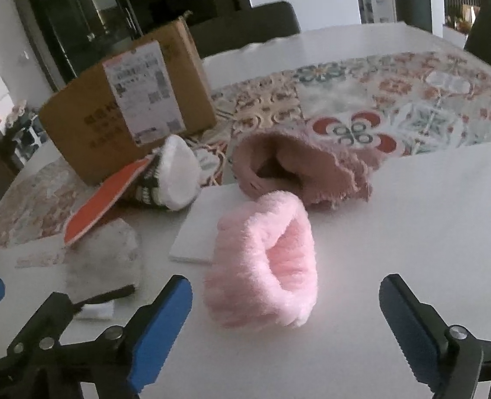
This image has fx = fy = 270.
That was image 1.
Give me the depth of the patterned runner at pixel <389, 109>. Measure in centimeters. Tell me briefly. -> About 26.7 cm from the camera.
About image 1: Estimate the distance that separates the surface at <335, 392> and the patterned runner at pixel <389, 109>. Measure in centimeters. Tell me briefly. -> roughly 29.1 cm
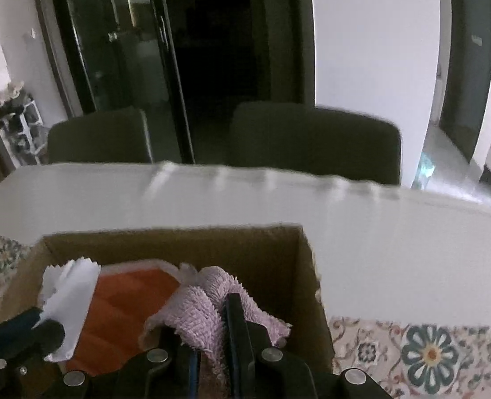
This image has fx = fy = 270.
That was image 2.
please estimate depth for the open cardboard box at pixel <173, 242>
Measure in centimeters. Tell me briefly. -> Its depth is about 20.2 cm.
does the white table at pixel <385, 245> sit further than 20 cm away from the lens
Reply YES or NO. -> YES
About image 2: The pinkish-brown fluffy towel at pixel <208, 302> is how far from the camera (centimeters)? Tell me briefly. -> The depth is 10.1 cm.
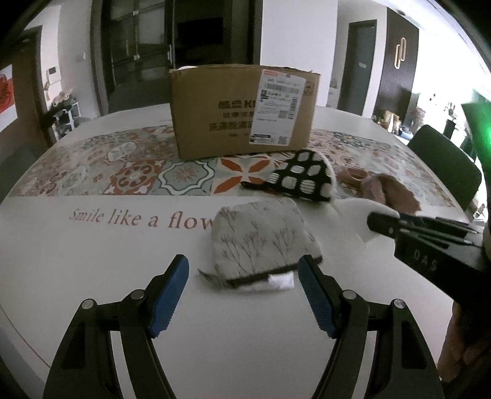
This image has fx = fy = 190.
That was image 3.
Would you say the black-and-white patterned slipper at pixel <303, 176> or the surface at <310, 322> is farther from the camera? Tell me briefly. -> The black-and-white patterned slipper at pixel <303, 176> lies farther out.
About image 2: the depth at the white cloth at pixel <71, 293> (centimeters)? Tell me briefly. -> Roughly 12.6 cm.
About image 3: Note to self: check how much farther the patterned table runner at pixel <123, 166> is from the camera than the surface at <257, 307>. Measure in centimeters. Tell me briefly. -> Just about 15.8 cm.
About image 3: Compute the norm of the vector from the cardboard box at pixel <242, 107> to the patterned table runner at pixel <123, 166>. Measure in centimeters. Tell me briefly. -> It's about 24.4 cm.
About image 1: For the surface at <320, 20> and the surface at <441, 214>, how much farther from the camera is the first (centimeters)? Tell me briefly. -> Something like 107.1 cm.
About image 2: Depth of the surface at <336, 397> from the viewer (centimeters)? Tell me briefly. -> About 6.2 cm.
